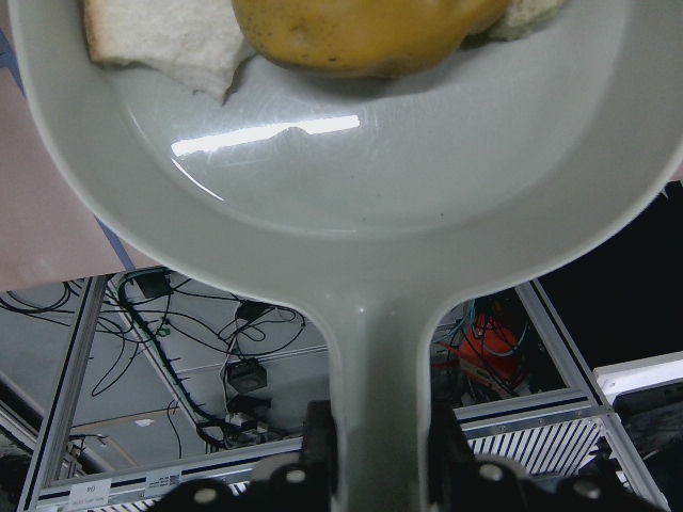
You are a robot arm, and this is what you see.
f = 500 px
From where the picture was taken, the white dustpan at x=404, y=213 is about 8 inches away.
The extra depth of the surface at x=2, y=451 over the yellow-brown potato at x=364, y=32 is 73 inches.
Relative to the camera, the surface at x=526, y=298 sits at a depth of 48 inches.
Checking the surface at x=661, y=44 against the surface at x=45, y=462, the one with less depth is the surface at x=661, y=44.
